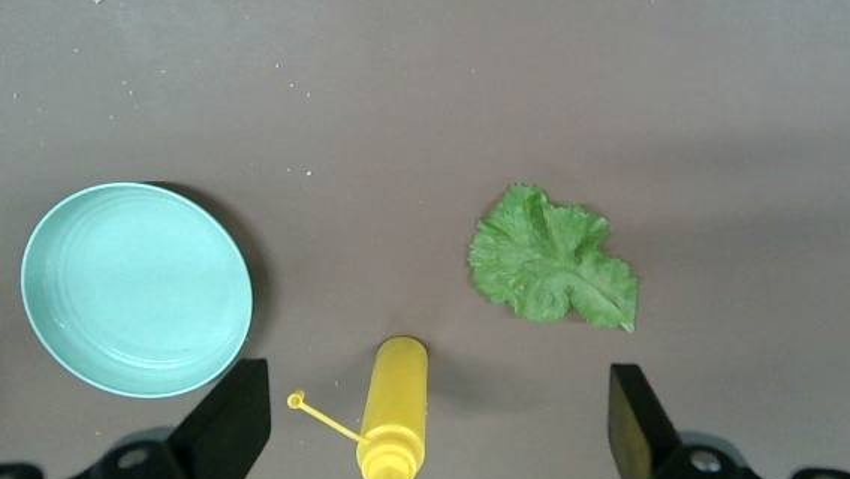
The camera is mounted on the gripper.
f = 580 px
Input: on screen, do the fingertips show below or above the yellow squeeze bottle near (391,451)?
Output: Above.
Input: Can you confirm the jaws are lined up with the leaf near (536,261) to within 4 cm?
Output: Nope.
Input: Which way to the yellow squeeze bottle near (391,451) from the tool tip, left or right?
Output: left
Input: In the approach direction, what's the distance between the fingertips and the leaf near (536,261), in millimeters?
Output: 344
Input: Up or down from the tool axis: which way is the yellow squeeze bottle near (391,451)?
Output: down
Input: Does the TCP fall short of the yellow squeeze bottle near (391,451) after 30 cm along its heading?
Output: Nope.
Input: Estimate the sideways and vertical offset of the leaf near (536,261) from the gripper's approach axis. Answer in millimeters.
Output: 62 right, 65 down
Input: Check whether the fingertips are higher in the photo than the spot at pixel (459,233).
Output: Nope.
